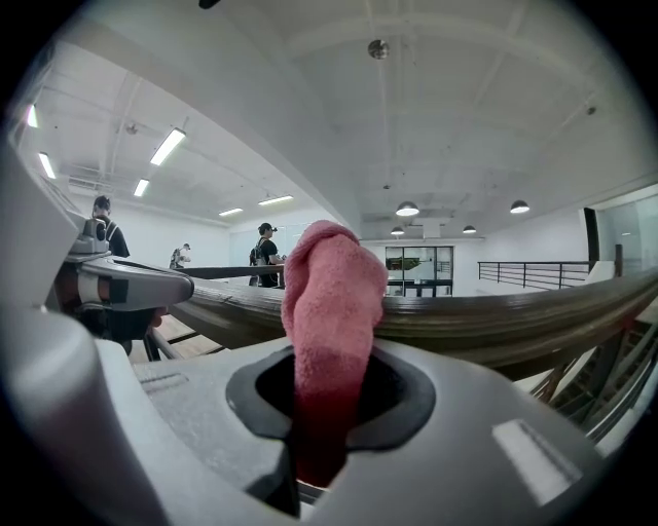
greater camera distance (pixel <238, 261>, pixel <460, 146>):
pixel <238, 261>
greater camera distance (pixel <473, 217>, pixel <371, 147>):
pixel <473, 217>
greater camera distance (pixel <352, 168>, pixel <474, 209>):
pixel <474, 209>
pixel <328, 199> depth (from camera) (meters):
2.62
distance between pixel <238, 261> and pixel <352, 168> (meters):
5.65
